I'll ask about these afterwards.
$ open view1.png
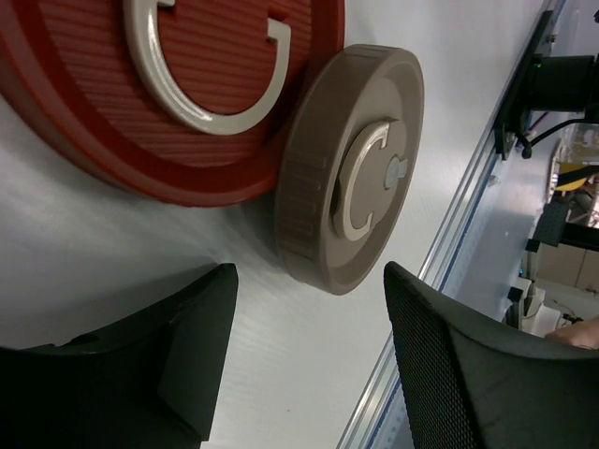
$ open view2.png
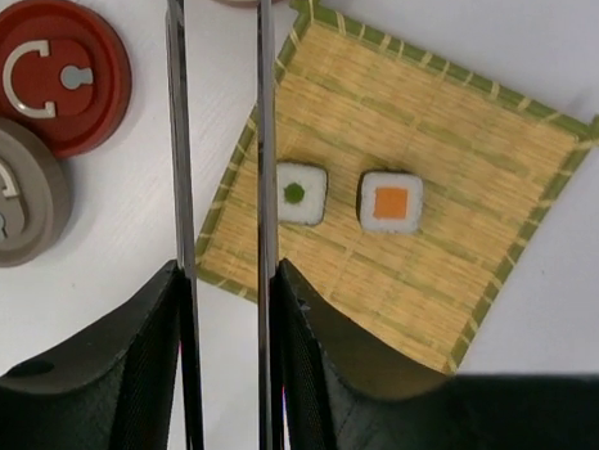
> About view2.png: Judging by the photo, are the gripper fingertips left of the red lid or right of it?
right
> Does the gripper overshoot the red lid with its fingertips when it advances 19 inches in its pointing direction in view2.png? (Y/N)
Y
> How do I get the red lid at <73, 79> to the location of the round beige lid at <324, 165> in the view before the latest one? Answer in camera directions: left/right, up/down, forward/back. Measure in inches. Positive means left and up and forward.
(-2.4, -0.5, 1.7)
